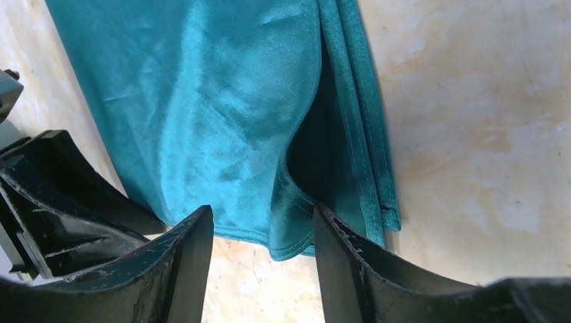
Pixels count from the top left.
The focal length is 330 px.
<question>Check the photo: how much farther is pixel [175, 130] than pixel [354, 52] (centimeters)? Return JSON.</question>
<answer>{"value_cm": 9.3}</answer>
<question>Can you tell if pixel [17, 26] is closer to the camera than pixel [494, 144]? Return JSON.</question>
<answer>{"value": false}</answer>
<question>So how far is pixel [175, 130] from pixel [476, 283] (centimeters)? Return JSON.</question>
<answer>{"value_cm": 18.7}</answer>
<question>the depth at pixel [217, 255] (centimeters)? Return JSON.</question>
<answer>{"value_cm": 25.8}</answer>
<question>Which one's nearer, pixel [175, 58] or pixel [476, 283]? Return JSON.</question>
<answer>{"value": "pixel [476, 283]"}</answer>
